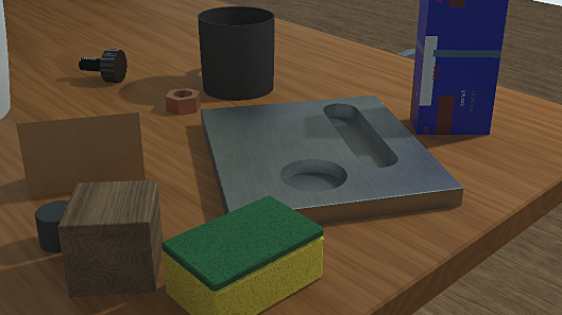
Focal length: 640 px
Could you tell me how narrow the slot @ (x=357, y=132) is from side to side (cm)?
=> 3.5
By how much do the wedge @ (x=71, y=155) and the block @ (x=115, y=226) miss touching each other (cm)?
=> 8.6
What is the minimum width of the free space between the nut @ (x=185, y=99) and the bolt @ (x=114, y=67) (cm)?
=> 8.7
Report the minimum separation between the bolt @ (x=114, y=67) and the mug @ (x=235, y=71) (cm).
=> 9.6
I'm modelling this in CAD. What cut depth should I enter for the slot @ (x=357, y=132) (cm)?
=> 1.5
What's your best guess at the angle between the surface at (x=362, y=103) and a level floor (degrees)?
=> 0
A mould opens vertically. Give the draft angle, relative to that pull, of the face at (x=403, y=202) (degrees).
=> 0
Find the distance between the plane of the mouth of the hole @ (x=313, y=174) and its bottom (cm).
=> 1.3
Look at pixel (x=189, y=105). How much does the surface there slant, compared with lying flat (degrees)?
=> 90
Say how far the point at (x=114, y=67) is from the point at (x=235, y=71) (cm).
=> 14.6
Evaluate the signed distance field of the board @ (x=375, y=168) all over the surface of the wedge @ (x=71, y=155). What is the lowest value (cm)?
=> 5.7
